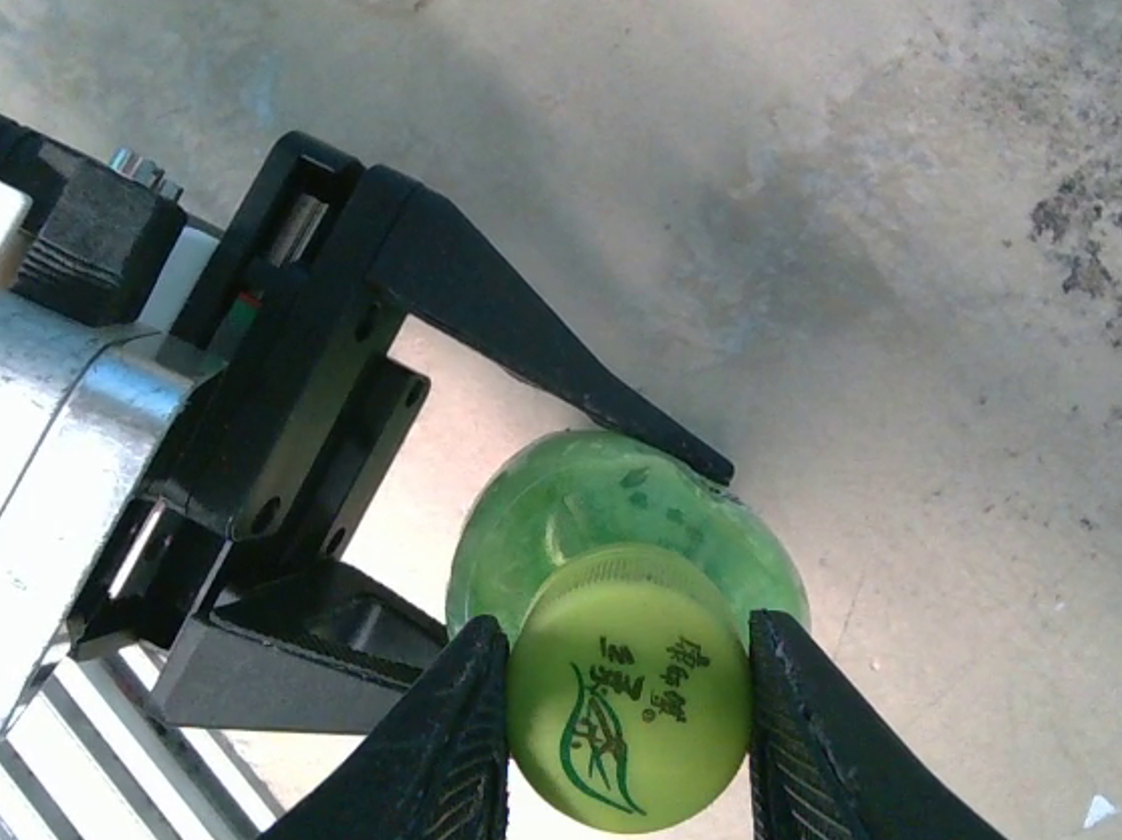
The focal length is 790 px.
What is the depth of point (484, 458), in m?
0.32
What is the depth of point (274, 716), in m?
0.14
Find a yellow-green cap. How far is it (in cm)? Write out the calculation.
Position in the image: (629, 693)
Opposite edges: (629, 544), (629, 832)
Size in the image = 832 − 544 = 288 px
Actual size ≈ 3.4 cm
Depth = focal length × actual size ÷ size in the image = 790 × 3.4 ÷ 288 = 9.3 cm
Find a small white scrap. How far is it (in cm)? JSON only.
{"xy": [1098, 808], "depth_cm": 29.5}
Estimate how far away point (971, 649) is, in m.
0.30
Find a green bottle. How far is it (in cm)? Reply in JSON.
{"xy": [621, 571], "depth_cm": 10.0}
